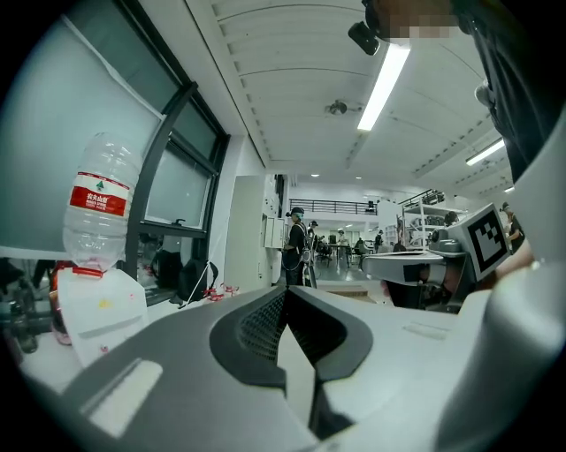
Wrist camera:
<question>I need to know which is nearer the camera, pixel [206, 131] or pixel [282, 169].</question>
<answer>pixel [206, 131]</answer>
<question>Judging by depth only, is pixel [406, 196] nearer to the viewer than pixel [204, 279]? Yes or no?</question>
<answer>no</answer>
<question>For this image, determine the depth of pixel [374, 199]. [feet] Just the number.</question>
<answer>11.3</answer>
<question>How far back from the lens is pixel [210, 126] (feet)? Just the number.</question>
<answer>4.7</answer>
